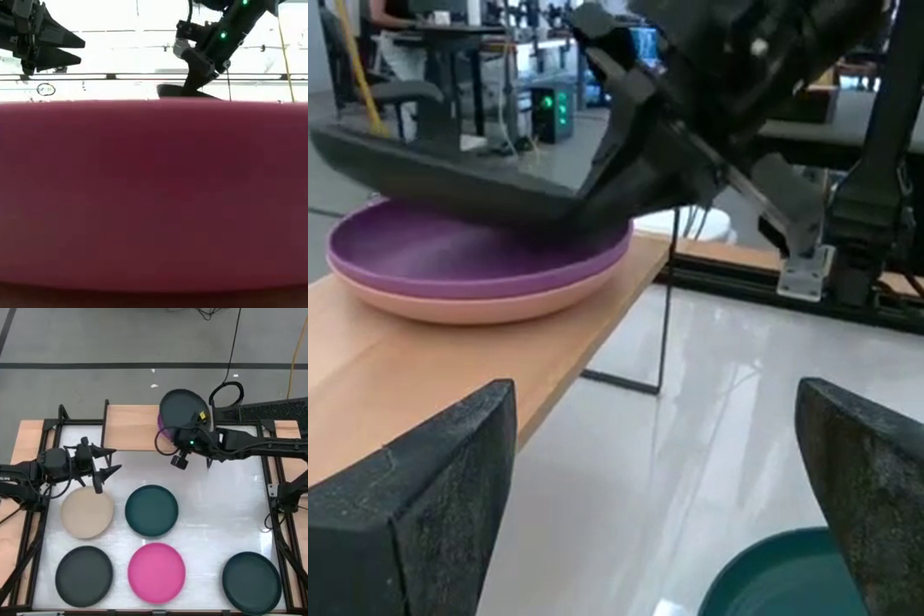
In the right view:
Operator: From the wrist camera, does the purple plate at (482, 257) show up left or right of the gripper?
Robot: left
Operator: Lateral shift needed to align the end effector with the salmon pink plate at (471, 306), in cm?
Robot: left by 8.0 centimetres
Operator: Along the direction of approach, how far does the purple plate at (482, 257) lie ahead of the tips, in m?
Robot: 0.259 metres
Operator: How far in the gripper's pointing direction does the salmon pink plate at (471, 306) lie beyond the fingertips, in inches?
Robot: 7.1 inches
